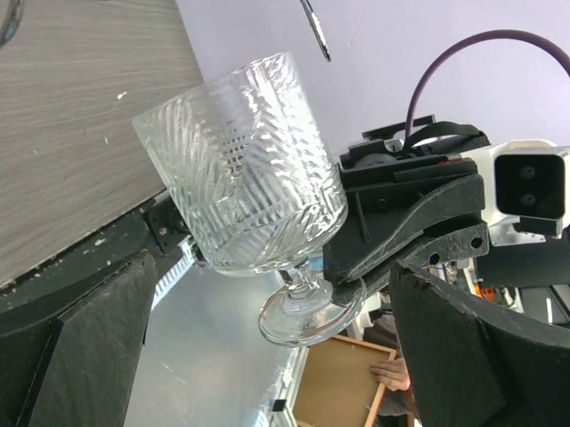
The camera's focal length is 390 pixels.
depth order the spot at (87, 88) vs the spot at (54, 389) - farther: spot at (87, 88)
sensor-to-spot at (214, 136) distance (cm): 13.2
the spot at (54, 389) distance from the spot at (111, 140) (cm): 50.1
farther of the spot at (80, 261) and the spot at (324, 89): spot at (324, 89)
